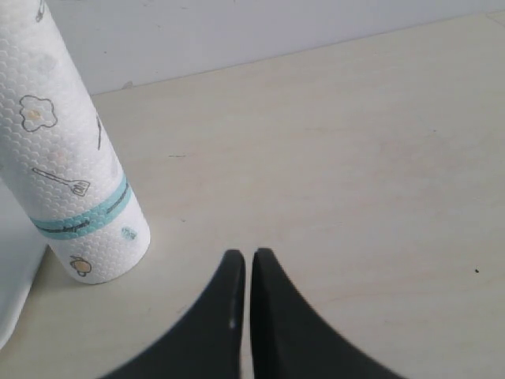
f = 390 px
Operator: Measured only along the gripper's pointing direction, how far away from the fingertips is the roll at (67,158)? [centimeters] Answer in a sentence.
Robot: The forward offset of the roll at (67,158) from the gripper's fingertips along the tool axis is 16.0 cm.
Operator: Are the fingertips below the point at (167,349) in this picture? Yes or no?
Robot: No.
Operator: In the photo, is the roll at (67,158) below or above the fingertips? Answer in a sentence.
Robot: In the photo, the roll at (67,158) is above the fingertips.
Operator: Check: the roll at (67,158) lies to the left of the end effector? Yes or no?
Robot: Yes
